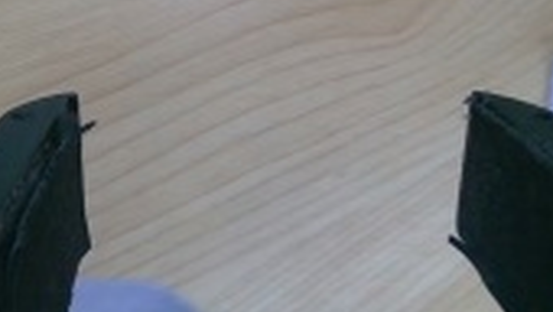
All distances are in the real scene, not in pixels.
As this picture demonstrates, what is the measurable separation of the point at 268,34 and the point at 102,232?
8.9 centimetres

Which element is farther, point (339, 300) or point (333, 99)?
point (333, 99)

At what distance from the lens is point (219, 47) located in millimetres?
229

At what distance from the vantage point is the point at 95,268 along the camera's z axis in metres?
0.18

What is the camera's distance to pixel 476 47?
0.798 ft

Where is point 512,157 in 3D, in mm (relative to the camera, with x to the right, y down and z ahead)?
(29, 0, 92)

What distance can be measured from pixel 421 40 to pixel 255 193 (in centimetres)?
8.4

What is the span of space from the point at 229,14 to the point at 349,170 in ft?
0.23

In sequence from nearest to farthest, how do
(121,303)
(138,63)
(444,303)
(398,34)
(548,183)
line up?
(548,183) → (121,303) → (444,303) → (138,63) → (398,34)

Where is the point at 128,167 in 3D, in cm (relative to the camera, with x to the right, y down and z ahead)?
(-4.3, 0.3, 19.9)

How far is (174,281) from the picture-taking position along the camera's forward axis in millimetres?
183

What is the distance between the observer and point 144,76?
218 mm

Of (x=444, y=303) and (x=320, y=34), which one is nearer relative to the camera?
(x=444, y=303)

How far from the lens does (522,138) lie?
0.09 meters

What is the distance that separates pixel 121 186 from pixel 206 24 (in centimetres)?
6.8

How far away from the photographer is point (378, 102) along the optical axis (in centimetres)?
22.4

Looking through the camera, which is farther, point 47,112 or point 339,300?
point 339,300

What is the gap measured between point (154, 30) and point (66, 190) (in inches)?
5.70

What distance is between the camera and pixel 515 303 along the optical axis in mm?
92

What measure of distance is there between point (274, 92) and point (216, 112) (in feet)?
0.07

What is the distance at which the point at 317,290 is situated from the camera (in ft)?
0.61

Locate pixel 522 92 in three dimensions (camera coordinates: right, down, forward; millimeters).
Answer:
(78, -21, 234)

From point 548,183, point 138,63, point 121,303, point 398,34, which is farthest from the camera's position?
point 398,34
